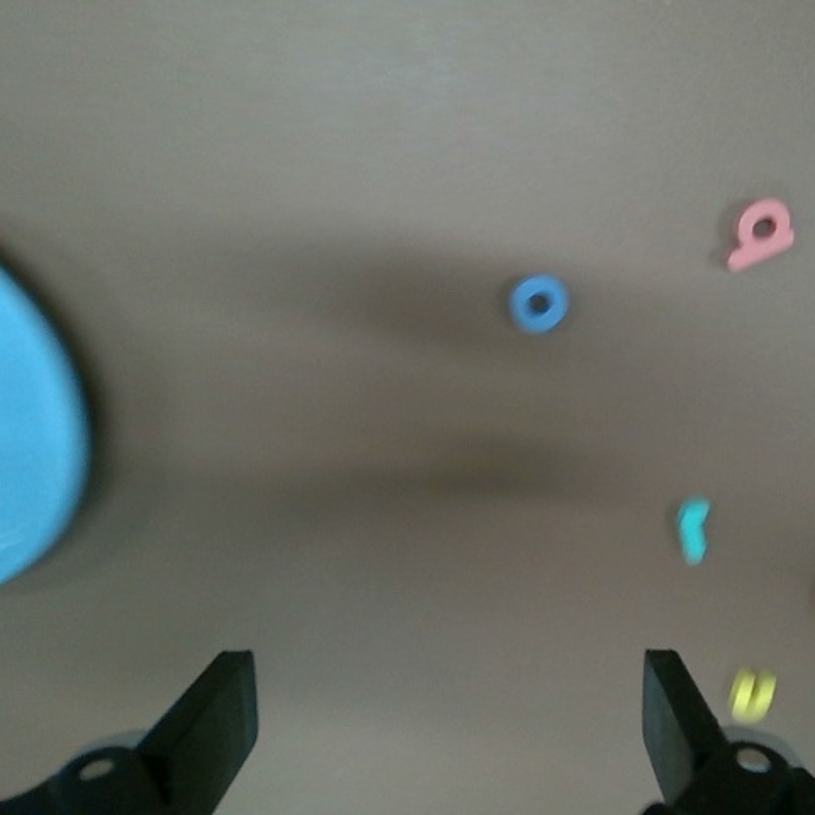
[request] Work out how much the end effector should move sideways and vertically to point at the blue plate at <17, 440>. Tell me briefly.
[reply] Approximately 20.7cm left and 3.9cm up.
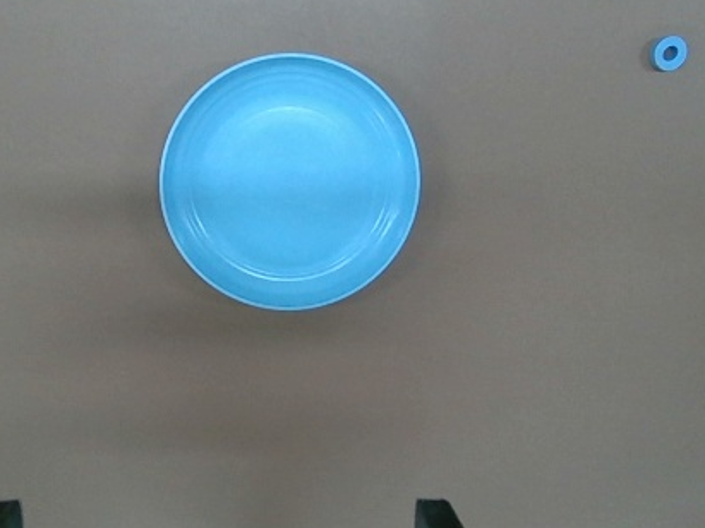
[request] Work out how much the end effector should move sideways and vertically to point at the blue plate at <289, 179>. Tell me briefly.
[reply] Approximately 3.0cm right and 9.6cm up.
